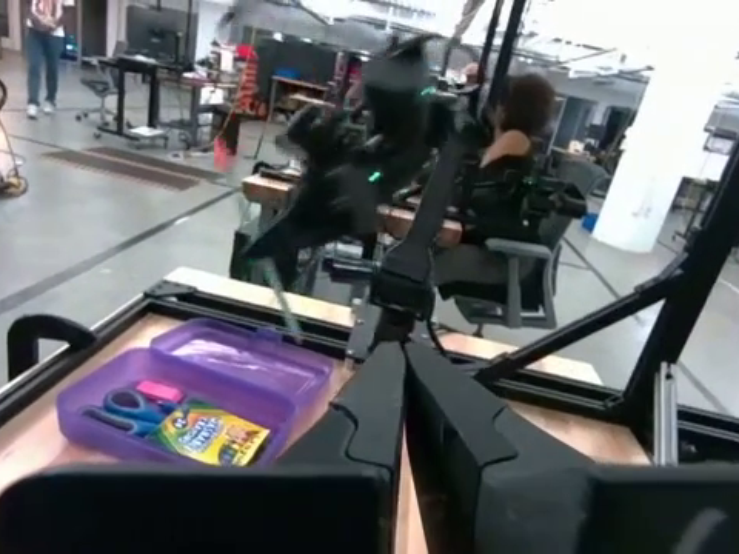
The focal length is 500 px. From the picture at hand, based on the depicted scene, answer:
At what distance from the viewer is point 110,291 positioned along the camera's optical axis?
2.555 meters

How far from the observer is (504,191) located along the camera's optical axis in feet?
5.464

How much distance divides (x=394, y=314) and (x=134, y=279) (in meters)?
2.400

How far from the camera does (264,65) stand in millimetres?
4998

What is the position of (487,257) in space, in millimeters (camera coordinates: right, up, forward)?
(412, 67, 1752)

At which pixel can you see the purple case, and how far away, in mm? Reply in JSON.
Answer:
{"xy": [260, 370], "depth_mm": 649}

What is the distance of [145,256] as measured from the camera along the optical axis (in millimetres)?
3017

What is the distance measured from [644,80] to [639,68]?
0.396 ft

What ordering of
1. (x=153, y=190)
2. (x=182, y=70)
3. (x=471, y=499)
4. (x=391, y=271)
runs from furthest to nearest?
(x=182, y=70)
(x=153, y=190)
(x=391, y=271)
(x=471, y=499)

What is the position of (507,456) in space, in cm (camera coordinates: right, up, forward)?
(1.6, -2.1, 5.9)

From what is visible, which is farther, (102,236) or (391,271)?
(102,236)

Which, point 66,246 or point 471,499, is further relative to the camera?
point 66,246

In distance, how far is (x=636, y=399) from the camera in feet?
2.292

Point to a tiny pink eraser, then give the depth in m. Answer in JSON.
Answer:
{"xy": [157, 391], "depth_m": 0.541}

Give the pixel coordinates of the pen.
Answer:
[279, 302]

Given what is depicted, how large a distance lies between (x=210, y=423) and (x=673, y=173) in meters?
5.245

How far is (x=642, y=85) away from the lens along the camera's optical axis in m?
4.622

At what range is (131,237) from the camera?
3.259 m

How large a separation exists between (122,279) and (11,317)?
0.597 metres

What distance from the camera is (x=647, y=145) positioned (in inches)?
182.62
